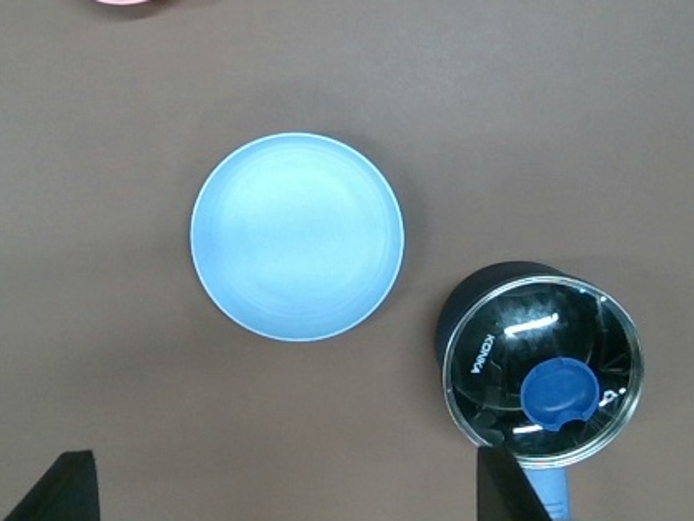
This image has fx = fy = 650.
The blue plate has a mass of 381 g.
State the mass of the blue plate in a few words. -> 381 g
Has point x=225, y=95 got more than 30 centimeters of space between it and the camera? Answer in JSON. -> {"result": true}
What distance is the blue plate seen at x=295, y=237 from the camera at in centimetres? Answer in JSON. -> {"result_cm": 61.8}
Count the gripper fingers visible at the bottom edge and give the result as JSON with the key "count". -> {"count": 2}
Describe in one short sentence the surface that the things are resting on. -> They are resting on a plain, smooth grey-brown surface.
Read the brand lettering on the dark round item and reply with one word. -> KONKA
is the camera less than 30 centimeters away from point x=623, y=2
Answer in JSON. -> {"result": false}
